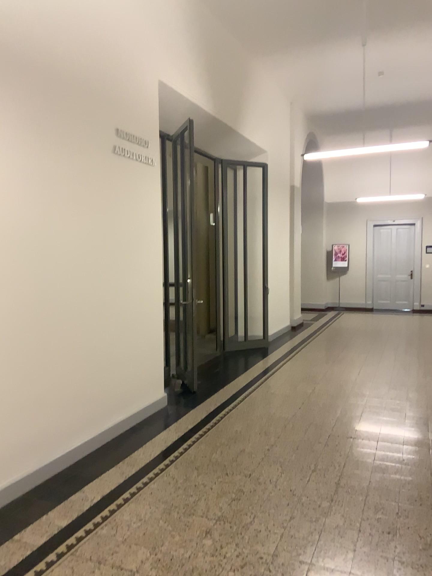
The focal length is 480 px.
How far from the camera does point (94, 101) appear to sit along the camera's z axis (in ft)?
12.9

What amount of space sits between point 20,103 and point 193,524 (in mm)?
2895

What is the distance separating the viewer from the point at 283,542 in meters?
2.67

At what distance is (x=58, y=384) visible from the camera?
359 centimetres

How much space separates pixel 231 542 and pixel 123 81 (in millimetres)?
3794

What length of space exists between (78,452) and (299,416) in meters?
2.08

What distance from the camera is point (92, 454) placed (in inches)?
154

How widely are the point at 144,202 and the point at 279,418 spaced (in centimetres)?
246

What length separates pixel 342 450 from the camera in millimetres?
3891

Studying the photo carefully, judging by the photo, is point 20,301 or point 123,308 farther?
point 123,308

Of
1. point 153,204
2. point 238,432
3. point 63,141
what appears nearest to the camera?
point 63,141

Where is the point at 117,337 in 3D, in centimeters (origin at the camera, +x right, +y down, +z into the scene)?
(-88, 50, 431)

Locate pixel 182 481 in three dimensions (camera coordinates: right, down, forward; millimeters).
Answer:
(-232, 1413, 3387)

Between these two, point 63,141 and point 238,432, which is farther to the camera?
point 238,432

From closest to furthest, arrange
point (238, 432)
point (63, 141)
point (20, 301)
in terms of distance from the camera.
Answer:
point (20, 301)
point (63, 141)
point (238, 432)

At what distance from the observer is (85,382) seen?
3.89 meters

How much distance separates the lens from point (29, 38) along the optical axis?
326 centimetres

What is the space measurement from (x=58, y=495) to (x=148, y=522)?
29.3 inches

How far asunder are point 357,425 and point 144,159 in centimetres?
322

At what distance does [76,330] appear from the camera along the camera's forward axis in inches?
149

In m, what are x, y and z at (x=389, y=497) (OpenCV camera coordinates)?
(1.14, 1.42, 3.15)

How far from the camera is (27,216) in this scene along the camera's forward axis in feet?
10.6
